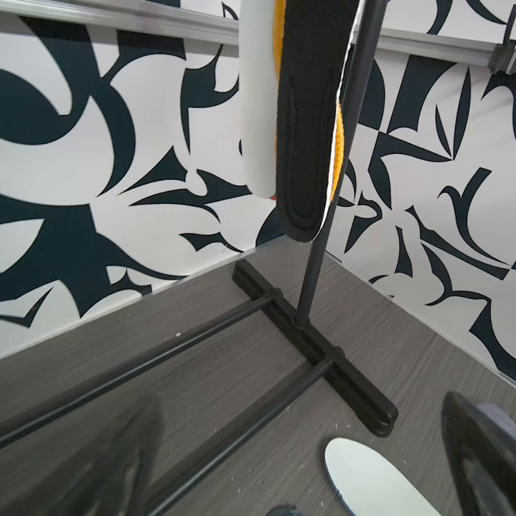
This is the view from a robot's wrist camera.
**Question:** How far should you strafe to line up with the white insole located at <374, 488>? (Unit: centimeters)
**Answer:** Right: 9.5 cm

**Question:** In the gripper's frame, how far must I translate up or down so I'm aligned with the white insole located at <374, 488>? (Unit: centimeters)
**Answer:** Down: 30.8 cm

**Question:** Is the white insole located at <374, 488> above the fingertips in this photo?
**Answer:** No

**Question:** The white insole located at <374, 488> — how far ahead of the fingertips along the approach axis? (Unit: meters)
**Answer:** ~0.124 m

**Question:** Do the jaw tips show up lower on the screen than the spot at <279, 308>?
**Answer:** Yes

